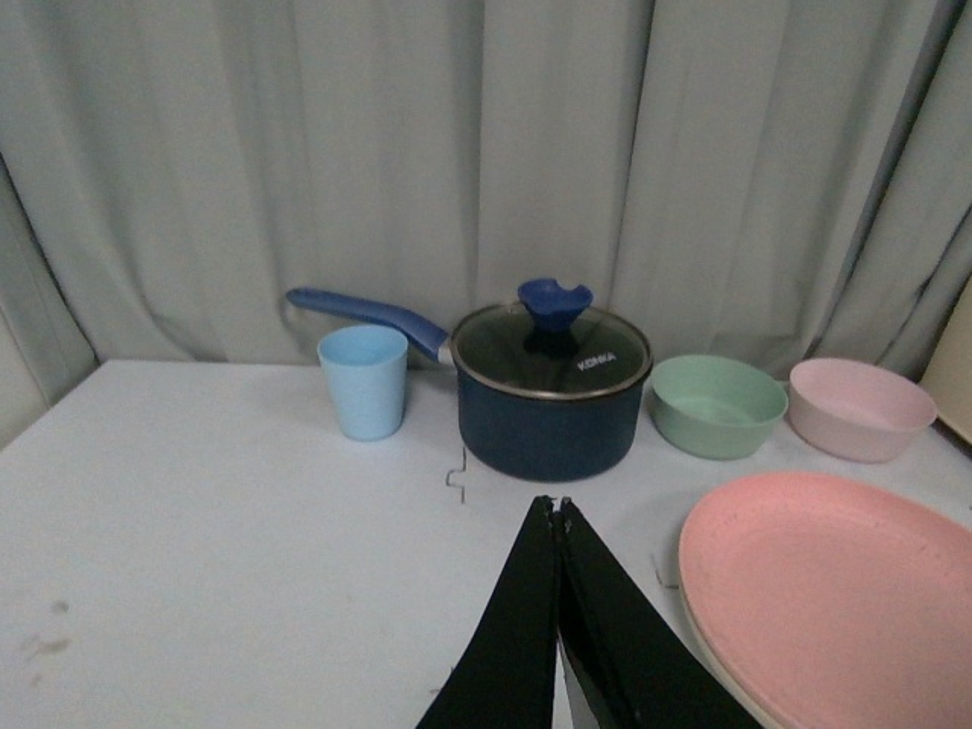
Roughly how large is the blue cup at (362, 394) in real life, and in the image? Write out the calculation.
Physical size ≈ 10.3 cm
Opposite edges: (362, 325), (362, 439)
Apparent size = 439 - 325 = 114 px
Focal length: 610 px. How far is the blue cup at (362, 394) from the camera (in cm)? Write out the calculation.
Distance = focal length × physical size / apparent size = 610 × 10.3 / 114 = 55.1 cm
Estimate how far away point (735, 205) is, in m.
0.519
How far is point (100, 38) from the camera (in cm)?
46.8
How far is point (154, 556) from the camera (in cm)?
42.7
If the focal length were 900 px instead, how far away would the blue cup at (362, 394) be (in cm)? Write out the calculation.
Distance = focal length × physical size / apparent size = 900 × 10.3 / 114 = 81.3 cm
